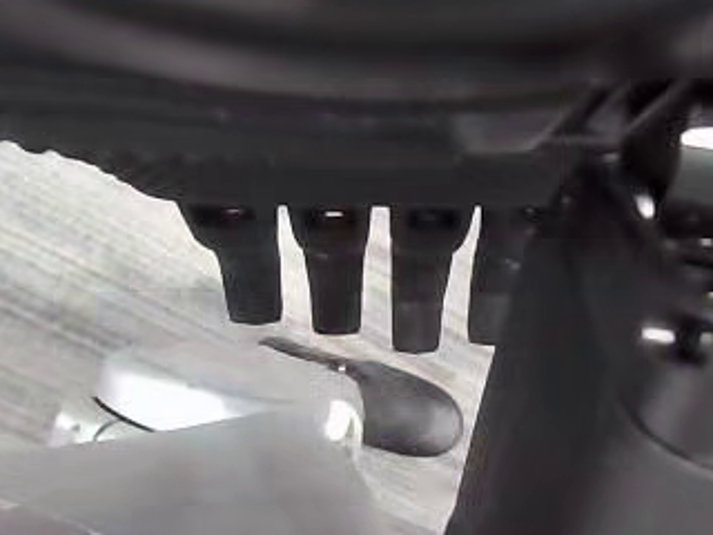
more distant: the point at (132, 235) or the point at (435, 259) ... The point at (132, 235)
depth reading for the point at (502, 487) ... 2.3 inches
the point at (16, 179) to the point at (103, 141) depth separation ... 20.1 inches
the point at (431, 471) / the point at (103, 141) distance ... 23.5 inches
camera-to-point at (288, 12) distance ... 1.9 inches
